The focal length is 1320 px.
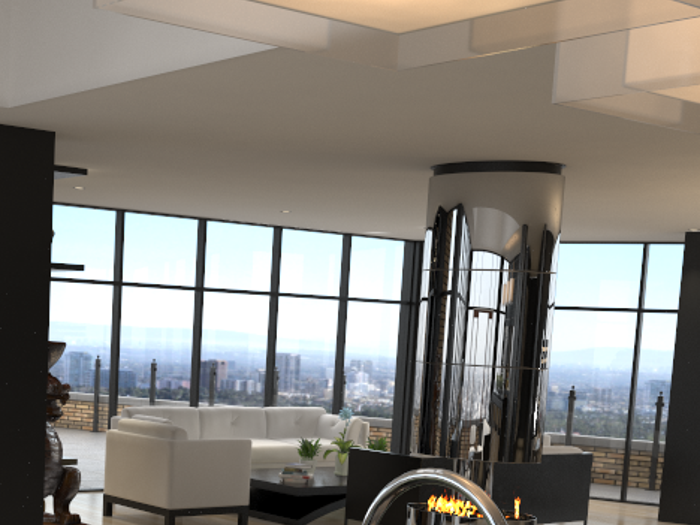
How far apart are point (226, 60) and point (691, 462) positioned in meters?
8.53

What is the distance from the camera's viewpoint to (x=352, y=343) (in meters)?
15.0

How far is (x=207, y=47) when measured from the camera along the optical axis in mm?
5737

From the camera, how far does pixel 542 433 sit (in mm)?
8495

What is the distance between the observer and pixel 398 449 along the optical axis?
15395 millimetres

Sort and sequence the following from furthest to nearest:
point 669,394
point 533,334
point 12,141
point 669,394 > point 533,334 > point 12,141

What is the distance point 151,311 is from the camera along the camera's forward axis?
1314 centimetres

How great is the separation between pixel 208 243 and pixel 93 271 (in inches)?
55.3

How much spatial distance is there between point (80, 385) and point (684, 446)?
5.78m

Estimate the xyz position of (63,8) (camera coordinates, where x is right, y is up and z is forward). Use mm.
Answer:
(-1401, 1228, 6646)

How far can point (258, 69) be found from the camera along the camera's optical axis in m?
5.84

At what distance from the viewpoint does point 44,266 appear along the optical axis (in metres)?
7.76

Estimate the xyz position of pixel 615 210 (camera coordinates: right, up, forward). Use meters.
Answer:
(2.12, 0.38, 11.29)

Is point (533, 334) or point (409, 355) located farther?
point (409, 355)

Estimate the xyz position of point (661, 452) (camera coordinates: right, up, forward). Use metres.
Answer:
(3.26, -2.01, 14.24)

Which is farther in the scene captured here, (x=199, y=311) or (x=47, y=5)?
(x=199, y=311)

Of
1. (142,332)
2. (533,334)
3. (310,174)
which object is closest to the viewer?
(533,334)

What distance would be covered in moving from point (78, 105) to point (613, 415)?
9029 millimetres

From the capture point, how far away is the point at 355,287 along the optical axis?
49.2 feet

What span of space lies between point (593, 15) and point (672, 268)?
42.3 ft

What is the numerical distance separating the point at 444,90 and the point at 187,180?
4.28 m

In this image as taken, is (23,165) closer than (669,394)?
Yes

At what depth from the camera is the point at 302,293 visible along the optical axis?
14464mm
